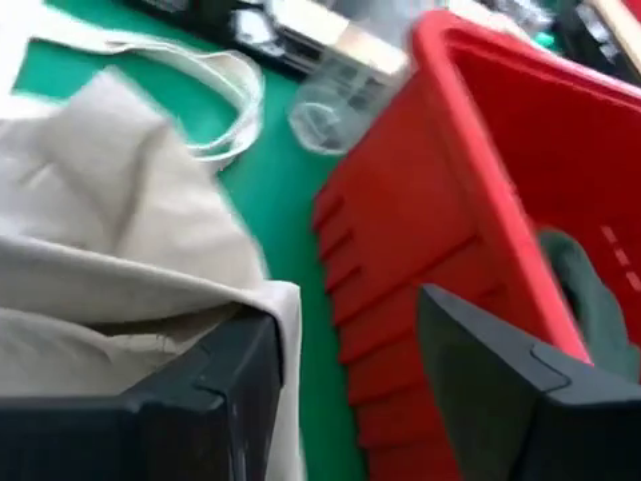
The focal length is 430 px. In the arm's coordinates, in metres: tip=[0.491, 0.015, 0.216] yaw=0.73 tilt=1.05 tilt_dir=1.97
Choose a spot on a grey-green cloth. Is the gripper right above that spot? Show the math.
Grey-green cloth: pixel (616, 354)
Spot straight below the gripper: (147, 440)
Offset right in the image ~ 0.388 m
Offset up in the image ~ 0.090 m
Image right, in the arm's axes = (cos(yaw), sin(yaw)) = (cos(0.73), sin(0.73)) = (0.745, 0.667)
Image up, in the arm's axes = (-sin(yaw), cos(yaw)) = (-0.667, 0.745)
Move = offset right * image right + offset up * image up = 0.388 * (0.745, 0.667) + 0.090 * (-0.667, 0.745) = (0.229, 0.326) m
New position = tip + move = (0.491, 0.015) + (0.229, 0.326) = (0.720, 0.341) m
Length of the move = sqrt(0.229**2 + 0.326**2) = 0.398 m
Lined up (within 0.02 m)? 0.398 >= 0.02, so no
